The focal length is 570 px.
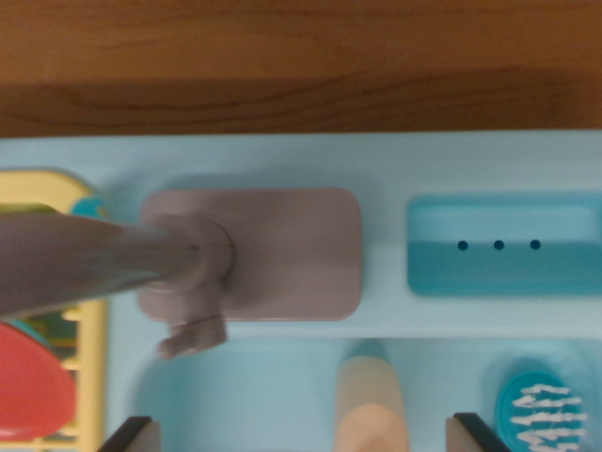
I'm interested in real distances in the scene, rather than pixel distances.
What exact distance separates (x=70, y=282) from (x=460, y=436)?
0.089 m

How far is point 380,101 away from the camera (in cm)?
32.9

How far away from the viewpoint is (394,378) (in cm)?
24.9

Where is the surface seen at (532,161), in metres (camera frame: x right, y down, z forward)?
(0.089, -0.028, 0.227)

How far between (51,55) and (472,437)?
317mm

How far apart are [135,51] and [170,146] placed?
13.2 cm

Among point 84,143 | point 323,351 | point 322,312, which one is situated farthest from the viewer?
point 323,351

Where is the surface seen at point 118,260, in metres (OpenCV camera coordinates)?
(-0.039, 0.006, 0.120)

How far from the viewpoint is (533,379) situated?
0.870 ft

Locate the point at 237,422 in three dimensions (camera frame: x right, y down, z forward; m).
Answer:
(-0.033, 0.094, 0.285)

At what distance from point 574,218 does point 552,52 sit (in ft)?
0.375

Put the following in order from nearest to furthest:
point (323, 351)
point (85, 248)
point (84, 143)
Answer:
point (85, 248), point (84, 143), point (323, 351)

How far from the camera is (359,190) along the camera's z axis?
228 mm

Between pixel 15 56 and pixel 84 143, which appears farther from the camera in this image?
pixel 15 56

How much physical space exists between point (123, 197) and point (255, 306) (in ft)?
0.229

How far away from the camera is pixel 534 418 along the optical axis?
10.03 inches

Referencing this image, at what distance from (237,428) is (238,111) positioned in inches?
6.81

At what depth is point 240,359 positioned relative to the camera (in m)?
0.286

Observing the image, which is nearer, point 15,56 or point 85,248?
point 85,248

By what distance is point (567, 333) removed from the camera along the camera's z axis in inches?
8.82

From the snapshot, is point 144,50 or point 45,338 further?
point 144,50

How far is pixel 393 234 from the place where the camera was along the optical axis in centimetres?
22.6

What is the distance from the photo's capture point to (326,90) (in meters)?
0.330
